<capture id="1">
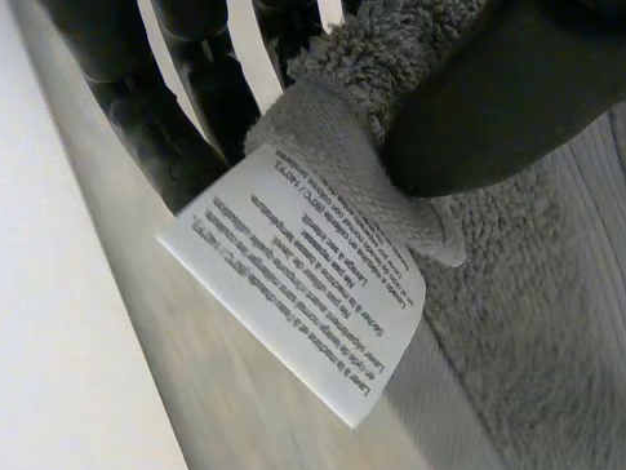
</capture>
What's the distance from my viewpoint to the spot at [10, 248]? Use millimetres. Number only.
601

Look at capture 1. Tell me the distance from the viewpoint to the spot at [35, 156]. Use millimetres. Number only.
670

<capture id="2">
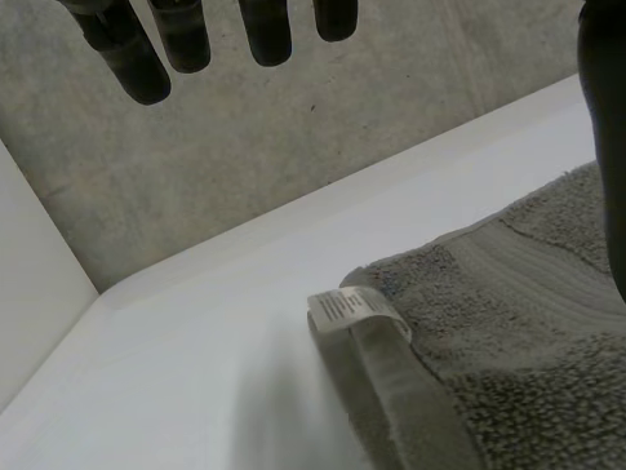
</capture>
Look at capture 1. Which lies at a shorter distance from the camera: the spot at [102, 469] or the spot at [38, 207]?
spot at [102, 469]

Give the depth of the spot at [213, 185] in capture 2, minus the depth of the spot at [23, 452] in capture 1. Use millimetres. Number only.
144

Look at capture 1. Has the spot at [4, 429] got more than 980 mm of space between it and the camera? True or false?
false

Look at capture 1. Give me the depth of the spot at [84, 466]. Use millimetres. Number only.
550

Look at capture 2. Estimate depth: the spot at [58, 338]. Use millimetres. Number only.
543

